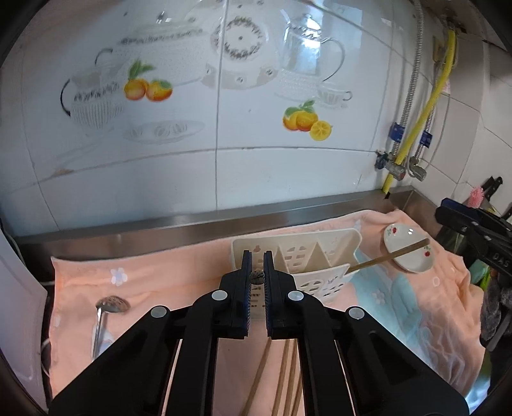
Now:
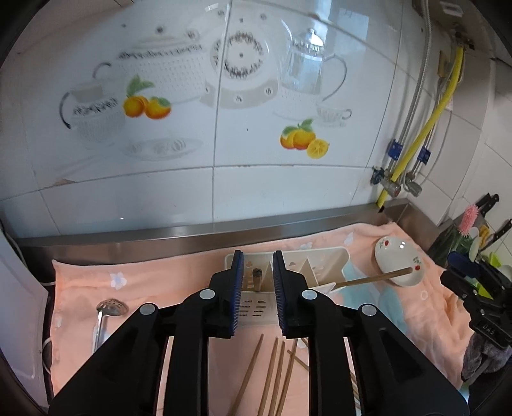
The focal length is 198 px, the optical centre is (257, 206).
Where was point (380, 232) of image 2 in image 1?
[388, 219]
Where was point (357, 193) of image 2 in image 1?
[362, 178]
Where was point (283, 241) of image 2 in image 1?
[291, 228]
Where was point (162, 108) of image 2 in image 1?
[163, 89]
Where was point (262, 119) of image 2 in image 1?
[264, 100]
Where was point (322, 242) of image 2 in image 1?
[330, 229]
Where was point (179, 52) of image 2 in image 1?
[180, 36]
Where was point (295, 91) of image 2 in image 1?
[295, 72]
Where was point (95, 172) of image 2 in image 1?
[95, 159]
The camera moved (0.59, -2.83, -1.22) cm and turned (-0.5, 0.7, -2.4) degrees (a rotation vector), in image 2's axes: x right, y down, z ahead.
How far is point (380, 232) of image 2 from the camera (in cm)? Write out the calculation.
Same point in image 1: (388, 219)
Lens distortion: too large to triangulate
Estimated depth ≈ 49.5 cm
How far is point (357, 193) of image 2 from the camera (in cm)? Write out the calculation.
Same point in image 1: (362, 178)
Lens distortion: too large to triangulate
Estimated depth ≈ 44.0 cm
